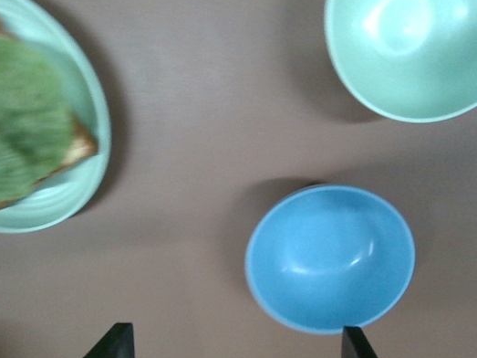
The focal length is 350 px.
To get rid of the blue bowl at 329,255 with a single half-width crop, which side should I cut away, left or right? -> right
Turn this picture through a full turn: is the green bowl at 420,54 then on the left or right of it? -> right
